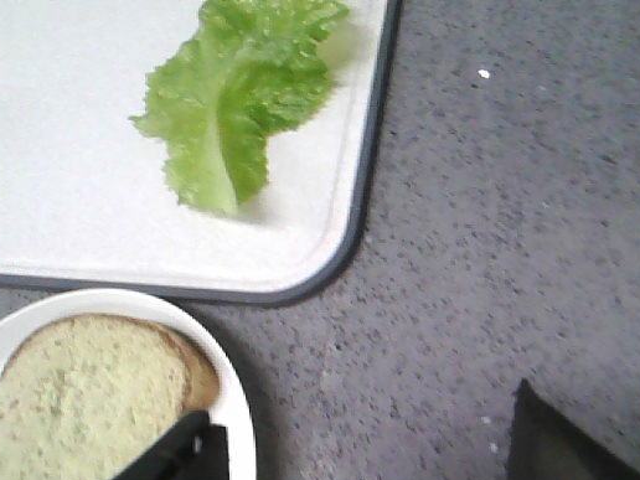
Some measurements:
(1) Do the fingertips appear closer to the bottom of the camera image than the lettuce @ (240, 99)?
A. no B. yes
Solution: B.
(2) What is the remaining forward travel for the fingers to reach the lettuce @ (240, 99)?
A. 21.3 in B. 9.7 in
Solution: B.
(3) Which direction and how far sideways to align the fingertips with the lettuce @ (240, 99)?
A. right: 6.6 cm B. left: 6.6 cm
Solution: B.
